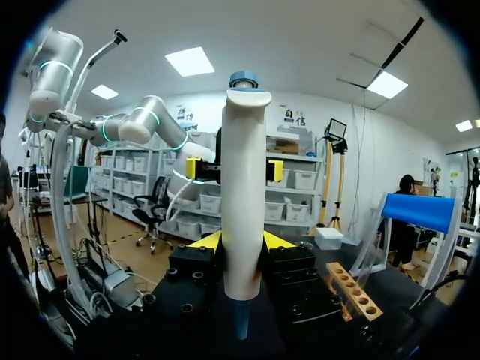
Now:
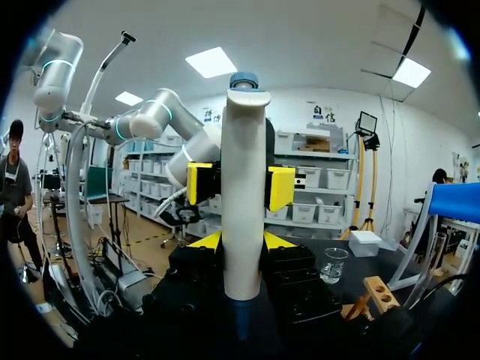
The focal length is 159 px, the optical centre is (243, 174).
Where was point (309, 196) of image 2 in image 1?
[277, 196]
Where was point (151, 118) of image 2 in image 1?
[142, 126]
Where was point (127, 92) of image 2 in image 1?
[103, 85]
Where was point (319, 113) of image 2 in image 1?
[290, 117]
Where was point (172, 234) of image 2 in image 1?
[146, 232]
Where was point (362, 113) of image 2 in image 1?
[332, 120]
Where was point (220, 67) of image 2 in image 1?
[198, 66]
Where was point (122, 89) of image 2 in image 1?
[99, 83]
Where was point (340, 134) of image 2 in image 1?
[309, 137]
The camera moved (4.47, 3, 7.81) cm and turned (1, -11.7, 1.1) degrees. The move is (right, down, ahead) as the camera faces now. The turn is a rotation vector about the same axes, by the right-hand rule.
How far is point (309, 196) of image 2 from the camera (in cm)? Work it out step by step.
Same point in image 1: (277, 196)
Lens distortion: too large to triangulate
Estimated depth ≈ 205.9 cm
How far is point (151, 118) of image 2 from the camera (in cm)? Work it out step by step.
Same point in image 1: (142, 126)
Lens distortion: too large to triangulate
Estimated depth ≈ 42.4 cm
